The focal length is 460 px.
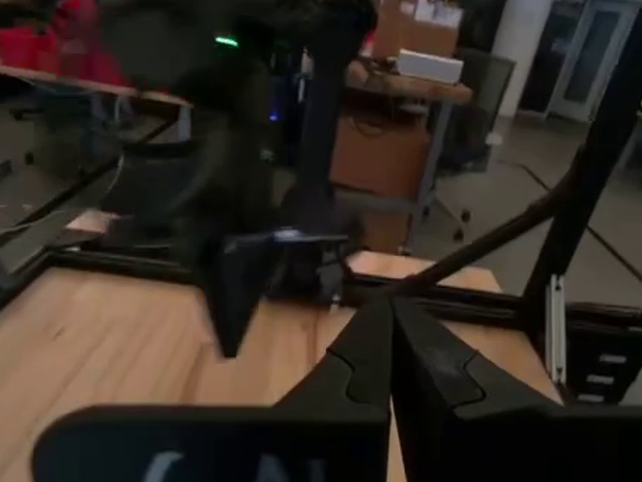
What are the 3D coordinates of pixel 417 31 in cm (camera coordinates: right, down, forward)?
(50.3, -108.2, 231.8)

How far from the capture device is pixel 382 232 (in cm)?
245.9

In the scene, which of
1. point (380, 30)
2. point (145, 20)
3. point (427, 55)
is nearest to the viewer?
point (145, 20)

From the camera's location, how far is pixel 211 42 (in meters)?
0.242

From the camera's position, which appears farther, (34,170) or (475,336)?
(34,170)

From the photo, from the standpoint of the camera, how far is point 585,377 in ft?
2.359

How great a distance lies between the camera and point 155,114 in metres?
3.955

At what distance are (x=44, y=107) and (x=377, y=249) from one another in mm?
2741

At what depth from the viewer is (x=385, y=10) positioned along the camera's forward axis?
91.71 inches

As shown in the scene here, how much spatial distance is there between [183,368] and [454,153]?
268.1 cm

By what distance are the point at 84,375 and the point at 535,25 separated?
5581 mm

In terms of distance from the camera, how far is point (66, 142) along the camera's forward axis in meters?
3.357

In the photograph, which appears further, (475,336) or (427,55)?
(427,55)

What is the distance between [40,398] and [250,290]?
31.6 cm

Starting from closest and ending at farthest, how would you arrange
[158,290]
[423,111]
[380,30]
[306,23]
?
[306,23] < [158,290] < [380,30] < [423,111]

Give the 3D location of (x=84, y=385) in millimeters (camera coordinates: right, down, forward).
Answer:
(-252, 155, 501)

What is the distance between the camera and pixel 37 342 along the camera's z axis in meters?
0.548

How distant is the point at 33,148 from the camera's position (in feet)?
10.674

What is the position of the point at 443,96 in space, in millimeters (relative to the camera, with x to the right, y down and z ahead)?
(567, -669, 2069)

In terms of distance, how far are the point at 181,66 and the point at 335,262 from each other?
47.3cm

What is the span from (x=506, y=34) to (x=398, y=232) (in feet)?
11.828

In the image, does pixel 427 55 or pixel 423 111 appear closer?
pixel 427 55

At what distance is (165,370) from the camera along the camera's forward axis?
0.536 meters
